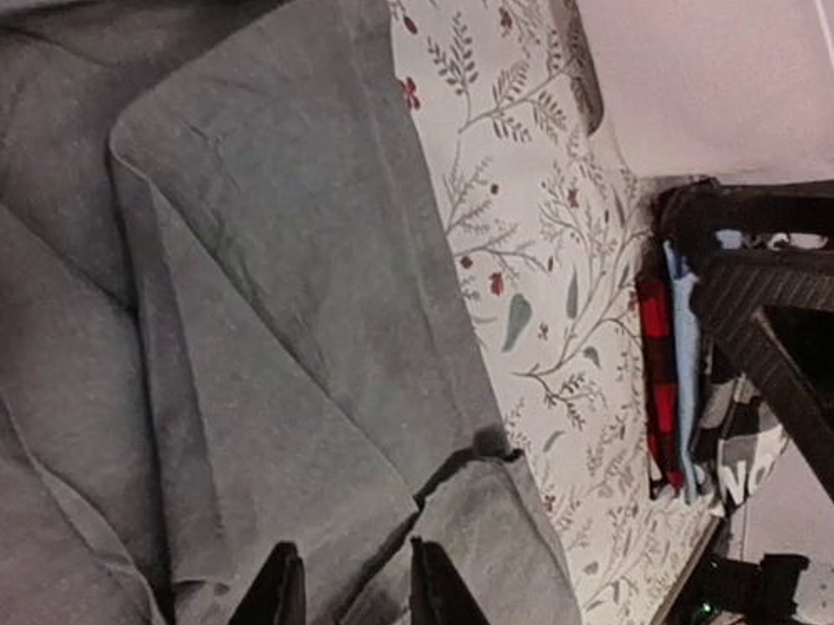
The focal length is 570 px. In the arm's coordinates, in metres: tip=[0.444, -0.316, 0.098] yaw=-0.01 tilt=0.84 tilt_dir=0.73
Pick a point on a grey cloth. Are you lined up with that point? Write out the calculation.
Grey cloth: at (151, 333)
Going straight down, the gripper lands at: (202, 480)
Offset right in the picture ≈ -0.012 m
Offset up in the picture ≈ 0.040 m
Picture right, in the arm's axes = (cos(yaw), sin(yaw)) = (cos(-0.01), sin(-0.01)) = (1.000, -0.010)
Picture up, in the arm's axes = (-sin(yaw), cos(yaw)) = (0.010, 1.000)
Move = offset right * picture right + offset up * picture up = -0.012 * (1.000, -0.010) + 0.040 * (0.010, 1.000) = (-0.012, 0.040) m
Goal = tip + move = (0.444, -0.316) + (-0.012, 0.040) = (0.432, -0.276) m
Length of the move = sqrt((-0.012)^2 + 0.040^2) = 0.042 m
Lined up (within 0.02 m)? 0.042 >= 0.02, so no
